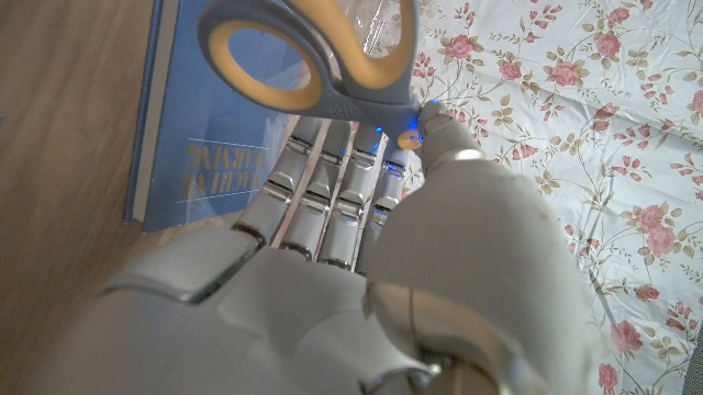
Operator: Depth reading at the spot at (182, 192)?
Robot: Roughly 0.208 metres from the viewpoint.
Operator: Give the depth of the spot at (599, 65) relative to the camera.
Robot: Its depth is about 0.552 metres.
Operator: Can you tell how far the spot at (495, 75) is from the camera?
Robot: The camera is 0.575 metres from the spot at (495, 75).
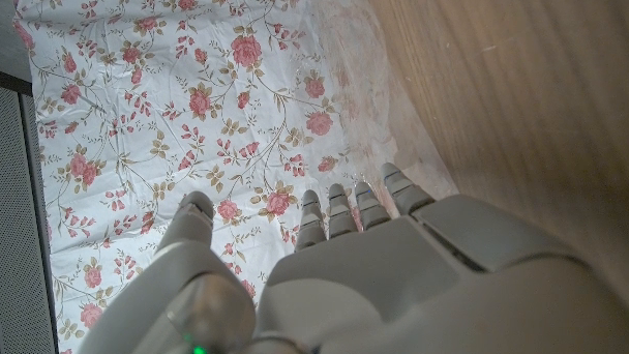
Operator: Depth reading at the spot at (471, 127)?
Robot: Roughly 0.133 metres from the viewpoint.
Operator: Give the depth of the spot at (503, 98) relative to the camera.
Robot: Its depth is about 0.108 metres.
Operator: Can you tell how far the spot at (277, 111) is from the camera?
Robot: The camera is 0.606 metres from the spot at (277, 111).
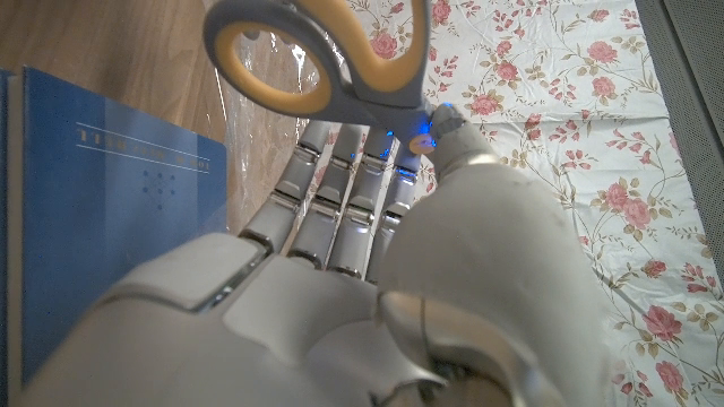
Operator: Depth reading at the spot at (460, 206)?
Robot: Roughly 0.061 metres from the viewpoint.
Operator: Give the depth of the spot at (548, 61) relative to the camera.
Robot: Its depth is about 0.634 metres.
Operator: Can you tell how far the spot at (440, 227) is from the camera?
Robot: The camera is 0.060 metres from the spot at (440, 227).
